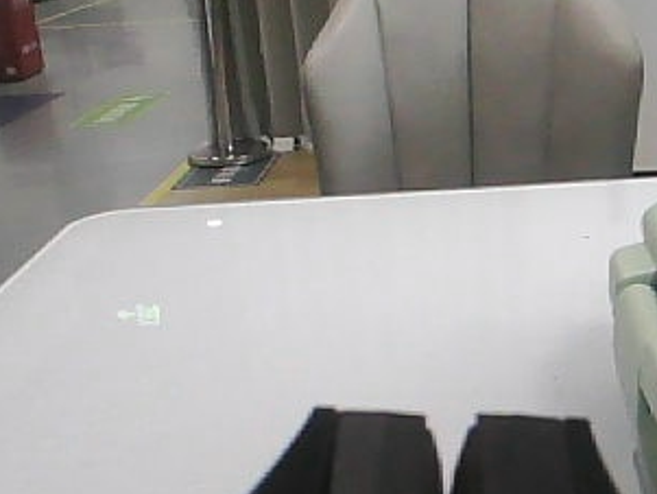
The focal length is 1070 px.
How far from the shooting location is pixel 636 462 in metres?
0.483

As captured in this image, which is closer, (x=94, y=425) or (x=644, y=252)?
(x=644, y=252)

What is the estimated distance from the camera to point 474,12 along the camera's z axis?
148.2cm

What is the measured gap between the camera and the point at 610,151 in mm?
1409

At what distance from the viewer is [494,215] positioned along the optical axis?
0.856 meters

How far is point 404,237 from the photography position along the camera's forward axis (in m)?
0.827

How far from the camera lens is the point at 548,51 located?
1.465 metres

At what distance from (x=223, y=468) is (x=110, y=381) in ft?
0.446

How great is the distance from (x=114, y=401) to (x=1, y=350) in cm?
12.1

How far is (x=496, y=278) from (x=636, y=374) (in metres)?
0.285

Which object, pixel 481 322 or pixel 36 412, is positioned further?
pixel 481 322

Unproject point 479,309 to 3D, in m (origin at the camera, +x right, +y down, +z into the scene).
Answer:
(0.096, 0.040, 0.681)

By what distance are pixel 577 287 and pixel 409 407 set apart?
0.618 feet

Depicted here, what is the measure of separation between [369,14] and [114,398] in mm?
980

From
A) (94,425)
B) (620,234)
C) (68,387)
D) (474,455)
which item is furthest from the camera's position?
(620,234)

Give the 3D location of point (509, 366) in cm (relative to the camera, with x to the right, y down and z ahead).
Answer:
(10.2, 6.7, 60.0)

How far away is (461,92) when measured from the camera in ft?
4.980

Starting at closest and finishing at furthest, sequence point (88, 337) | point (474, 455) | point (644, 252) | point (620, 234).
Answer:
point (474, 455) < point (644, 252) < point (88, 337) < point (620, 234)

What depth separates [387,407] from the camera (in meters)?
0.568

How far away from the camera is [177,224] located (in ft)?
3.006

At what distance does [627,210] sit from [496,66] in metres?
0.707

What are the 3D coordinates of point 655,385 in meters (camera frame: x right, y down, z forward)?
(0.122, 0.052, 0.392)

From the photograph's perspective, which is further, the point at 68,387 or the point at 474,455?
the point at 68,387
